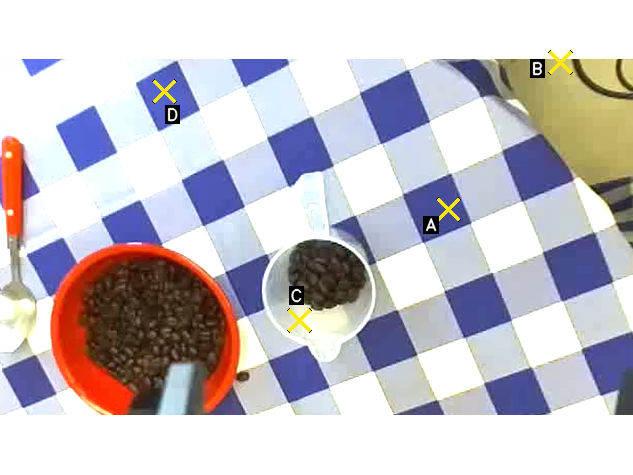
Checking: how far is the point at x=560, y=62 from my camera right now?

roughly 51.1 in

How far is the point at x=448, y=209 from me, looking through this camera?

roughly 24.1 in

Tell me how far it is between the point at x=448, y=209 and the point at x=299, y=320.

roughly 5.9 in

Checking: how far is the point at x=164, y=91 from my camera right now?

roughly 24.3 in

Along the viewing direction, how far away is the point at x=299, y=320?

roughly 23.9 in

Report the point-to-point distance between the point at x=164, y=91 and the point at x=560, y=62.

roughly 34.4 in

